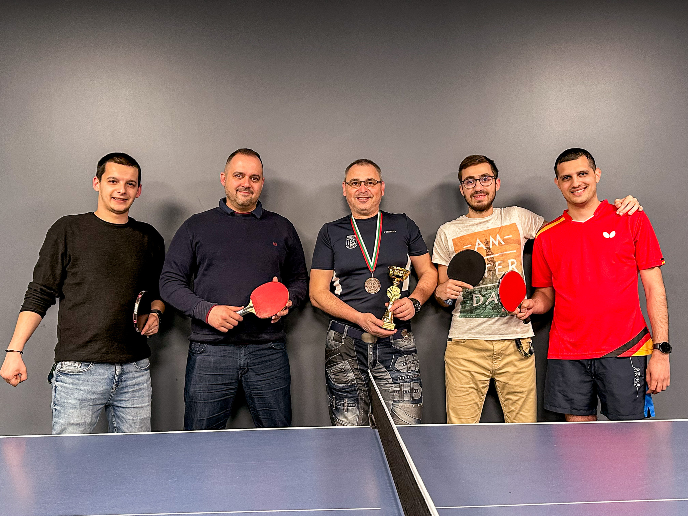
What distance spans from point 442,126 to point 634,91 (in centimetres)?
149

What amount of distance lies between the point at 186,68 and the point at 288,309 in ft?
6.58

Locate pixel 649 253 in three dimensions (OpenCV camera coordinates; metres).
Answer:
(1.84, -0.03, 2.94)

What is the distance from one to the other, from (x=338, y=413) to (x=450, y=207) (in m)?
1.69

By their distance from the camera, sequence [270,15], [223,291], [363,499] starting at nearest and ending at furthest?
1. [363,499]
2. [223,291]
3. [270,15]

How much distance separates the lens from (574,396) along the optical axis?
9.75 ft

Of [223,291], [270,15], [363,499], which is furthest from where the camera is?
[270,15]

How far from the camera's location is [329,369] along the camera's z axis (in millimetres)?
3219

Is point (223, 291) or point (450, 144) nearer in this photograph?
point (223, 291)

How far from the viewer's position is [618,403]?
9.39 ft

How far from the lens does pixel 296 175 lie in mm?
3645

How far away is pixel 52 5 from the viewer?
3.60 m

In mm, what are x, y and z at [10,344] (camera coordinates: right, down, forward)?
(-1931, 500, 2830)

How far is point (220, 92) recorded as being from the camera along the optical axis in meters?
3.64

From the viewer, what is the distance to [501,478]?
1.58 metres

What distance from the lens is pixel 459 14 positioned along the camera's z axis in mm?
3684

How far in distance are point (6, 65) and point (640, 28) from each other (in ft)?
15.5

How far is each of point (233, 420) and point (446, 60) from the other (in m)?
3.10

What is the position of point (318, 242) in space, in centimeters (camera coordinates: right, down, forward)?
(-17, -11, 336)

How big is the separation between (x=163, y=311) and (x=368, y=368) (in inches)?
55.2

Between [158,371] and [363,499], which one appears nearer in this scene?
[363,499]

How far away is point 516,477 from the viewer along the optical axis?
1587mm

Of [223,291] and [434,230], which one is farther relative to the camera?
[434,230]
